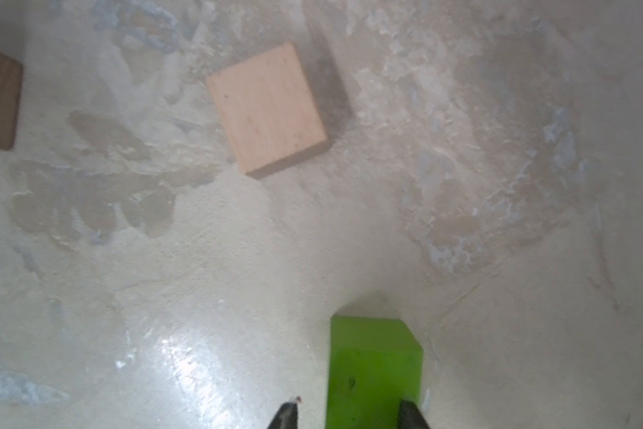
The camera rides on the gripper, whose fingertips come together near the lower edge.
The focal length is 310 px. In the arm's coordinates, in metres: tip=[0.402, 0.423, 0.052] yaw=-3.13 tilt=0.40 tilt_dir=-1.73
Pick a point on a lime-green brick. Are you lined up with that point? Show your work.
Lime-green brick: at (370, 359)
Going straight down, the gripper lands at: (344, 424)
Gap right in the image ~ 0.007 m
Gap up in the image ~ 0.020 m
Image right, in the arm's axes = (cos(yaw), sin(yaw)) = (cos(-3.13), sin(-3.13)) = (-1.000, -0.012)
Image up, in the arm's axes = (-sin(yaw), cos(yaw)) = (0.012, -1.000)
Move = gap right * image right + gap up * image up = 0.007 * (-1.000, -0.012) + 0.020 * (0.012, -1.000) = (-0.007, -0.020) m
Target = tip + move = (0.402, 0.423) + (-0.007, -0.020) = (0.395, 0.403) m
Distance to move = sqrt((-0.007)**2 + (-0.020)**2) = 0.021 m
Lined up (within 0.02 m)? 0.021 >= 0.02, so no
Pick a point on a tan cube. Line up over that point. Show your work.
Tan cube: at (267, 108)
Going straight down, the gripper lands at: (344, 424)
Gap right in the image ~ -0.023 m
Gap up in the image ~ 0.091 m
Image right, in the arm's axes = (cos(yaw), sin(yaw)) = (cos(-3.13), sin(-3.13)) = (-1.000, -0.012)
Image up, in the arm's axes = (-sin(yaw), cos(yaw)) = (0.012, -1.000)
Move = gap right * image right + gap up * image up = -0.023 * (-1.000, -0.012) + 0.091 * (0.012, -1.000) = (0.024, -0.091) m
Target = tip + move = (0.402, 0.423) + (0.024, -0.091) = (0.426, 0.332) m
Distance to move = sqrt(0.024**2 + (-0.091)**2) = 0.094 m
Already lined up (within 0.02 m)? 0.094 >= 0.02, so no
